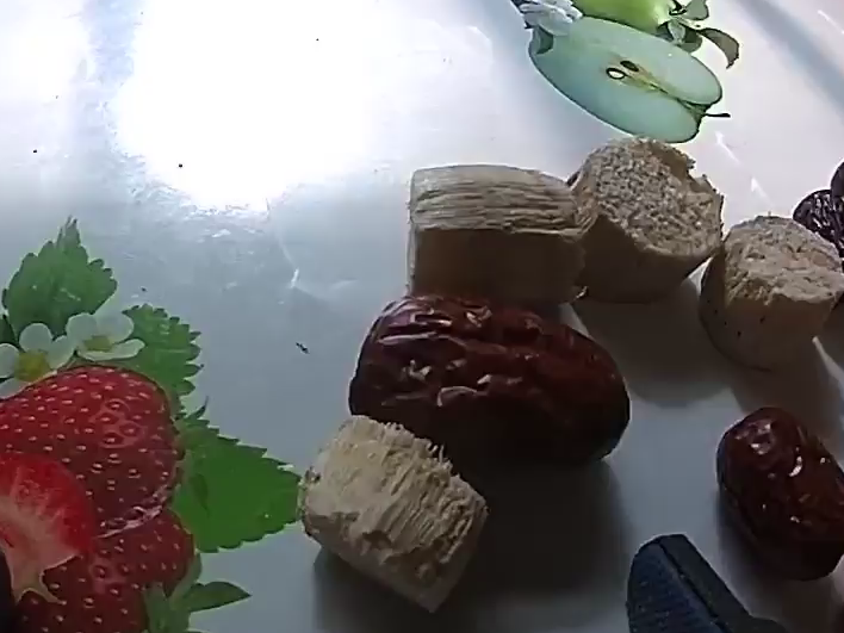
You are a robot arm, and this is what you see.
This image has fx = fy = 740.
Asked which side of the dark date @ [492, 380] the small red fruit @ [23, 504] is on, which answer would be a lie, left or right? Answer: right
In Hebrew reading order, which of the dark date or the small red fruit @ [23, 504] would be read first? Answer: the dark date
